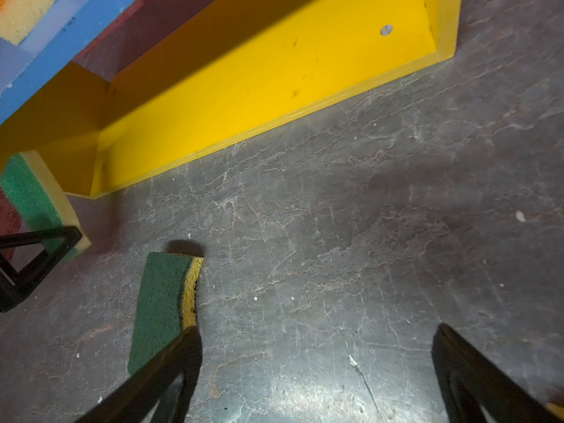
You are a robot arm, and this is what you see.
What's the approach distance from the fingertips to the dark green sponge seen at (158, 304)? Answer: Still 106 mm.
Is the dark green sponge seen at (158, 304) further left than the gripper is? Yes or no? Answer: Yes
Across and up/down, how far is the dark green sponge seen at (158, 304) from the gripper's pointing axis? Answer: You'd move 154 mm left and 97 mm down.
